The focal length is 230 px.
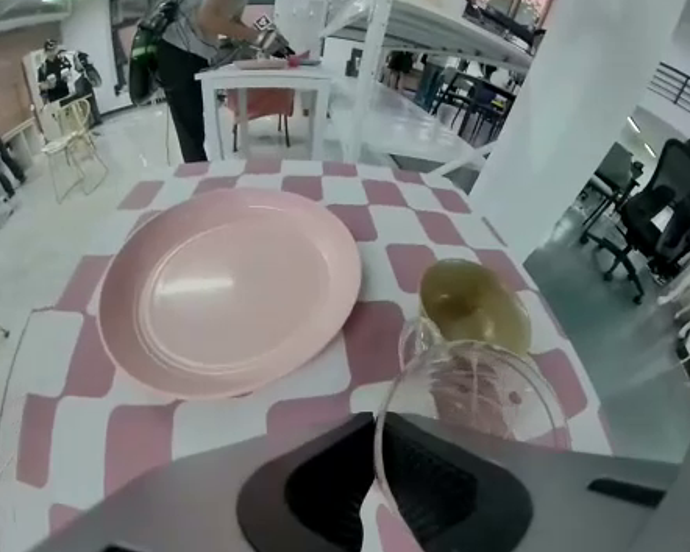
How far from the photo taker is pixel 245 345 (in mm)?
188

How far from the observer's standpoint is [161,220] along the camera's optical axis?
0.240 metres

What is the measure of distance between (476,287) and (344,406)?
0.177 metres

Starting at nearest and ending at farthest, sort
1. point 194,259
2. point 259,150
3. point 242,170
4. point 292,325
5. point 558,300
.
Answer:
point 292,325, point 194,259, point 242,170, point 558,300, point 259,150

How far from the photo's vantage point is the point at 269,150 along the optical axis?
205.2 cm

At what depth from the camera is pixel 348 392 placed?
6.90 inches

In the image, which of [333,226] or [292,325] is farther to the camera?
[333,226]

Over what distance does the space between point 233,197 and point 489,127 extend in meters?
4.584

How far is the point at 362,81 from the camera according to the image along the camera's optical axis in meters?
0.511

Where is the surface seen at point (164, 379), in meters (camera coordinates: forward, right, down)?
(0.145, -0.136, 0.073)

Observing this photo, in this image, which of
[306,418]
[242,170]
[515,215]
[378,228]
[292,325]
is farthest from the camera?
[515,215]

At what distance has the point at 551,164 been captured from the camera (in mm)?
476

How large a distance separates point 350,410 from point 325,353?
0.053 metres

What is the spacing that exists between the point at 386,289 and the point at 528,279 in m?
0.233

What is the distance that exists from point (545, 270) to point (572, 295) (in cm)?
21.1

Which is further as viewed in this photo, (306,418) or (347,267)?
(347,267)

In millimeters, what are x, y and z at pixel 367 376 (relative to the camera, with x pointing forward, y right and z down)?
(185, 18, 85)

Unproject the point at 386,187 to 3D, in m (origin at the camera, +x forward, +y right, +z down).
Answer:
(0.406, 0.071, -0.158)

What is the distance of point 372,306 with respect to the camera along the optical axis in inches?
9.23

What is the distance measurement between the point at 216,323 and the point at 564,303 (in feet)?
4.745

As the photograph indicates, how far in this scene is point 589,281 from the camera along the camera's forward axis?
105.4 cm

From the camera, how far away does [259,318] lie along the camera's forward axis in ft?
0.679

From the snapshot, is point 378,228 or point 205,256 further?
point 378,228
